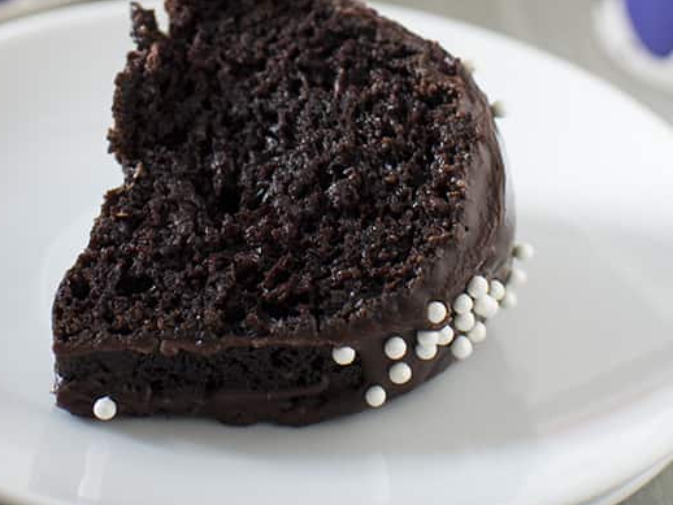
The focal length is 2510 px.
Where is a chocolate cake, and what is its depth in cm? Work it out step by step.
Location: (283, 210)
Endpoints: (155, 413), (400, 27)
Span in the image = √((400 − 155)² + (413 − 27)²) = 457 px
Actual span ≈ 8.3 cm
Distance = focal length × actual span ÷ span in the image = 2510 × 8.3 ÷ 457 = 45.6 cm
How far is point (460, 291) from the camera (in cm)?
44.4
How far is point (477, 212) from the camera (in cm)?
44.8
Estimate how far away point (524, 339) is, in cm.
45.4
